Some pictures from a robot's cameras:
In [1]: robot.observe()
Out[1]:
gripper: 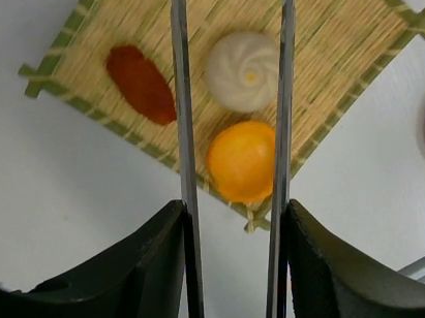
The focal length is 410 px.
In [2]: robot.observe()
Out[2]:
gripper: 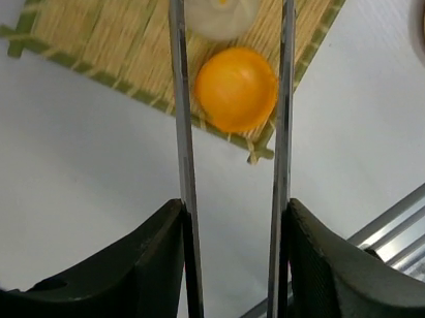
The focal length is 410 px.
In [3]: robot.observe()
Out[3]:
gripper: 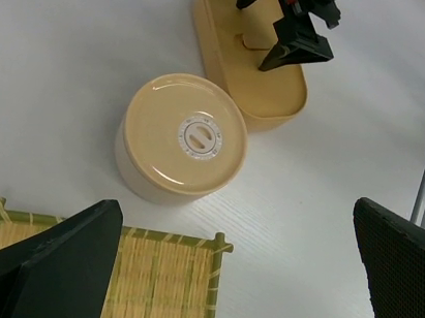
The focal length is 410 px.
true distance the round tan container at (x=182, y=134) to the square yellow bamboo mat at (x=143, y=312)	0.165 meters.
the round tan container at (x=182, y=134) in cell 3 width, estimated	0.126 meters.
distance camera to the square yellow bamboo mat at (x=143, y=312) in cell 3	0.365 meters.
